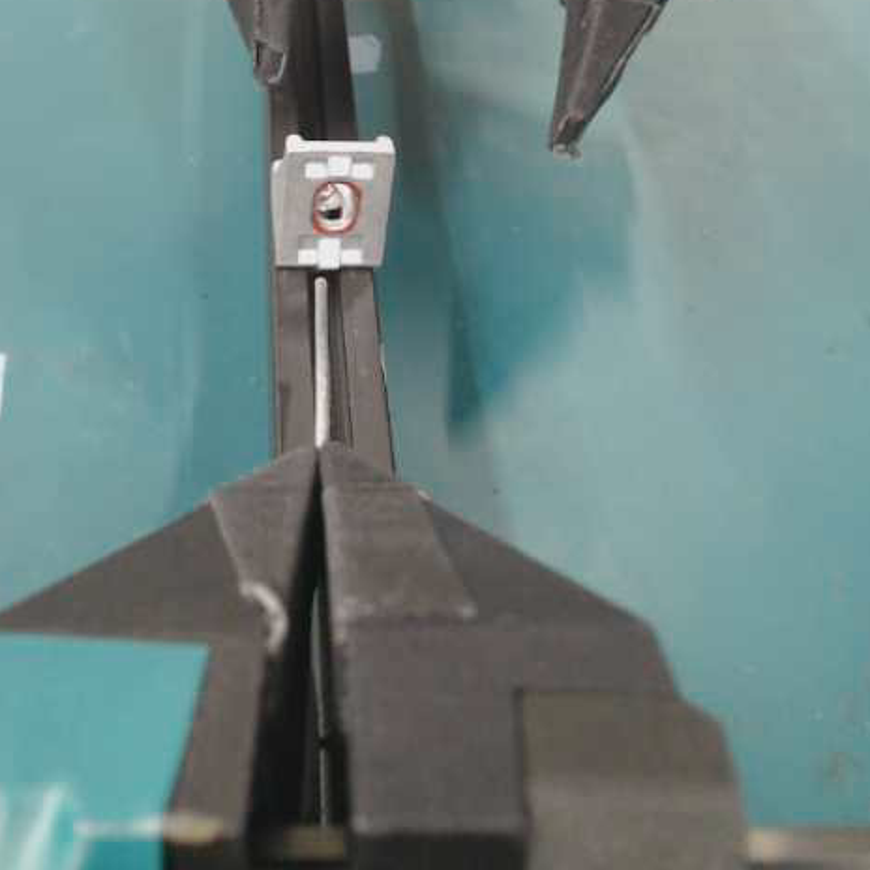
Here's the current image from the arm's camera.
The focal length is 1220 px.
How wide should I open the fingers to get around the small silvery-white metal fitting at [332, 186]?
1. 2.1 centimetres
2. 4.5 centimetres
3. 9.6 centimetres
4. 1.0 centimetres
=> 1
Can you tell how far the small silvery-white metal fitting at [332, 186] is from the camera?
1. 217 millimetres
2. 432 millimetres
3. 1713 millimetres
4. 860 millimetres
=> 1
